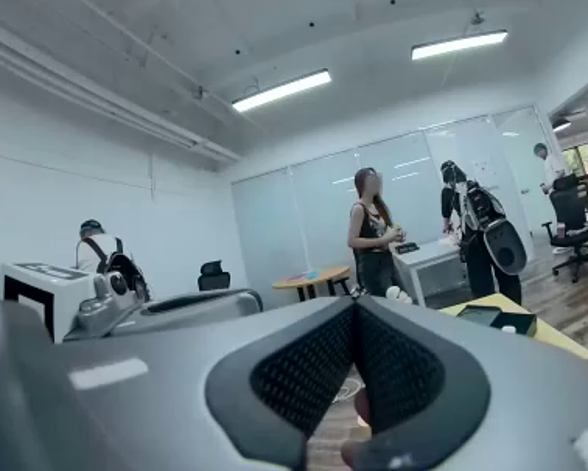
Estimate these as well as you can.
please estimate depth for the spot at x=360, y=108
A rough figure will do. Approx. 308cm
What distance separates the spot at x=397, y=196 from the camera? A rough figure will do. Approx. 297cm
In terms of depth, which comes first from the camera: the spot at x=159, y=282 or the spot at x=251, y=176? The spot at x=159, y=282
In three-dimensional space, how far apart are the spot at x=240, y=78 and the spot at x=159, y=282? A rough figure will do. Approx. 274cm
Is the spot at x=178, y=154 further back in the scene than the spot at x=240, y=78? Yes
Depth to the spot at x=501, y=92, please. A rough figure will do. Approx. 217cm
